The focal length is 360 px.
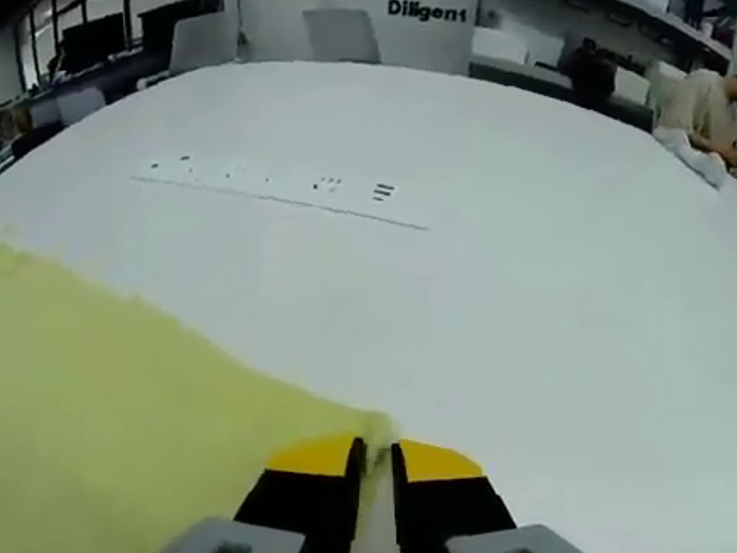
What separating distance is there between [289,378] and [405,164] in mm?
224

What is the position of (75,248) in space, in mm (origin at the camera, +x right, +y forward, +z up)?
(-230, 208, 22)

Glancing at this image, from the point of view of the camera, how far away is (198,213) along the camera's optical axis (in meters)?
0.24

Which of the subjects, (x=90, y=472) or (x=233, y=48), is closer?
(x=90, y=472)

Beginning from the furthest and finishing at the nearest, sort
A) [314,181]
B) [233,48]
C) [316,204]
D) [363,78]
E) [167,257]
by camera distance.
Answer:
[233,48] > [363,78] > [314,181] > [316,204] > [167,257]

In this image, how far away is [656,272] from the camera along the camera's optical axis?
0.21 m

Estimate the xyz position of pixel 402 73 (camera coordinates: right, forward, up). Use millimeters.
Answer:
(72, 668, 433)

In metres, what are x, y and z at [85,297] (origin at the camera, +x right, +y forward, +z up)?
(-0.172, 0.166, -0.013)

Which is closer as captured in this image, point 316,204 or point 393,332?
point 393,332

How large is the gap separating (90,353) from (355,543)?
151 millimetres

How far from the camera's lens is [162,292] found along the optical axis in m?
0.18

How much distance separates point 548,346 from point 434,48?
2.39 meters

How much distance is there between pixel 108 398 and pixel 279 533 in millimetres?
115

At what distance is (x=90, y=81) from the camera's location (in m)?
1.29

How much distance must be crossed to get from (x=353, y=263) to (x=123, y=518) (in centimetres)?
17.1

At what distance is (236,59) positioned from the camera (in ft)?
5.67

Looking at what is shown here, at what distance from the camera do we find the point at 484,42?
54.92 inches

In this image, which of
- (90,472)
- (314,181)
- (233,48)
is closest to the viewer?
(90,472)

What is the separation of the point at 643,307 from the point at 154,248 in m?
0.33

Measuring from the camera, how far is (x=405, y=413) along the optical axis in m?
0.14

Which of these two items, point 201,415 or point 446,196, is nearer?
point 201,415

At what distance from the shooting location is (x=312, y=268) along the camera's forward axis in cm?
19.9

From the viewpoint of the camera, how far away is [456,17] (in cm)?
179.4
